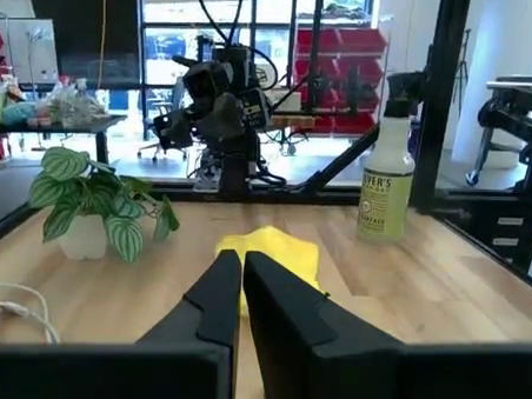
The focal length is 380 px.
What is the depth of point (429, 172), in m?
0.69
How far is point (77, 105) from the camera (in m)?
2.44
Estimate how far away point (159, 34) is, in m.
3.61
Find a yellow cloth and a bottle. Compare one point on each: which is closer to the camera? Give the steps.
Yellow cloth: pixel (293, 252), depth ≈ 44.8 cm
Bottle: pixel (390, 164), depth ≈ 53.0 cm
Comparison: 44.8 < 53.0
Closer: yellow cloth
